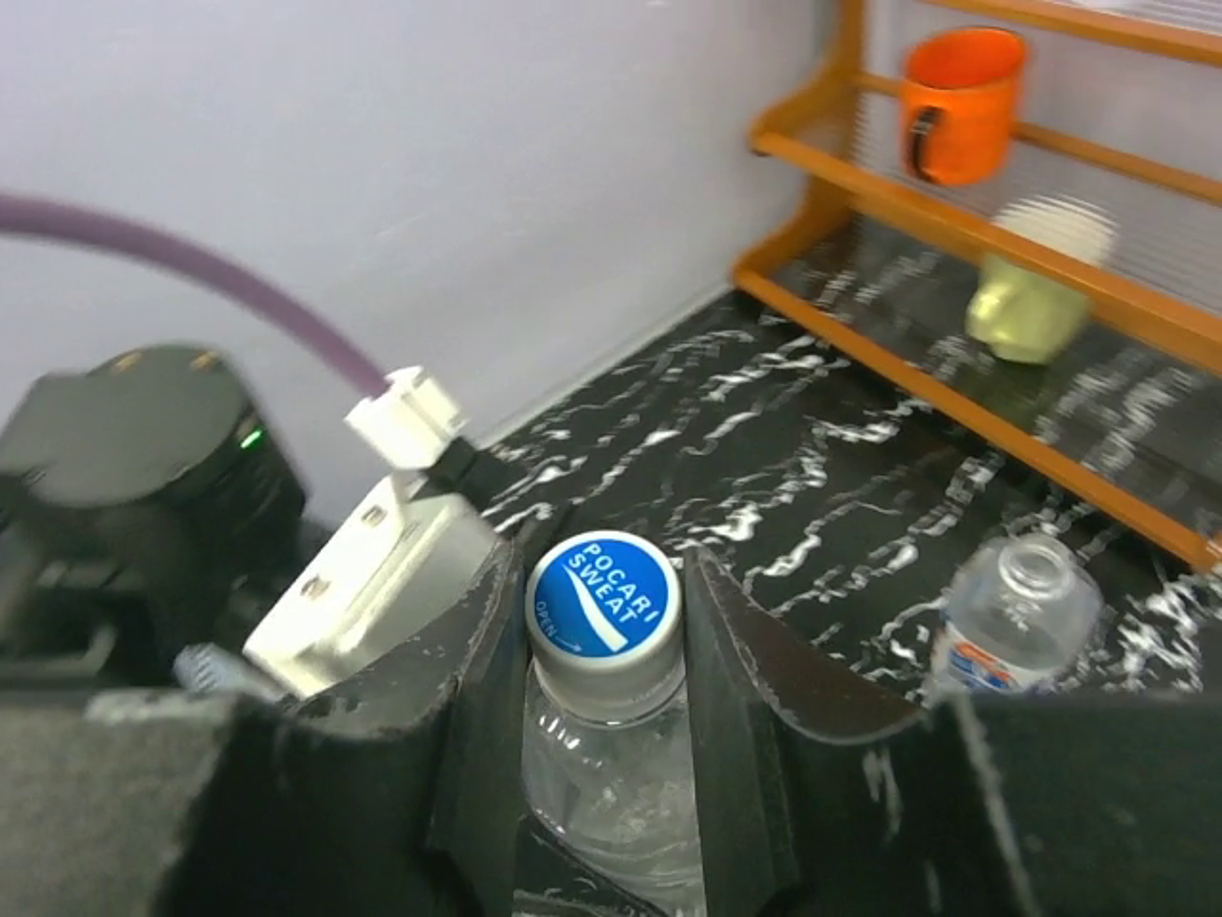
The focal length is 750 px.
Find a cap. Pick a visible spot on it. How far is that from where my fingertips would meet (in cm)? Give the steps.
Where the fingertips would meet: pixel (609, 564), depth ≈ 14.9 cm
Cap: pixel (604, 602), depth ≈ 12.7 cm
Forward = object depth − fingertip depth = 12.7 − 14.9 = -2.2 cm
Right of the fingertips ≈ -0.1 cm
Down from the fingertips ≈ 0.4 cm
Distance = √(forward² + right² + down²) = √((-2.2)² + (-0.1)² + 0.4²) = 2.2 cm
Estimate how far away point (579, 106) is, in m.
0.655
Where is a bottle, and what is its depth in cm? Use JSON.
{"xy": [1024, 606], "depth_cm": 36.1}
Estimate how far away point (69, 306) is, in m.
0.529
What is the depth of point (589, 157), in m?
0.691
